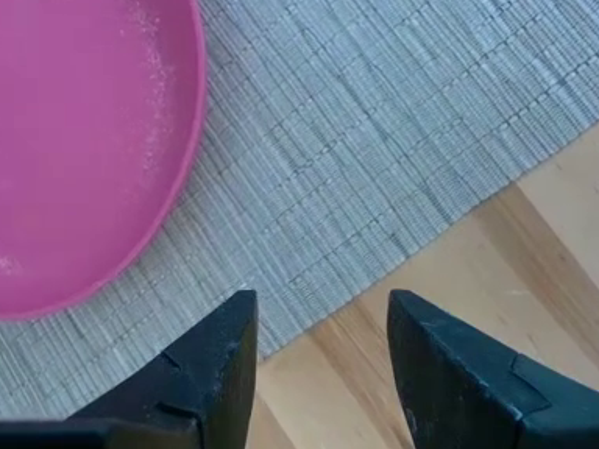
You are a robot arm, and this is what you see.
Q: Shift the hand to face the placemat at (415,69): how much over and up or down?
A: 3.9 cm right; 4.6 cm up
Q: how far in front of the tool tip is the placemat, along the approach
A: 10.7 cm
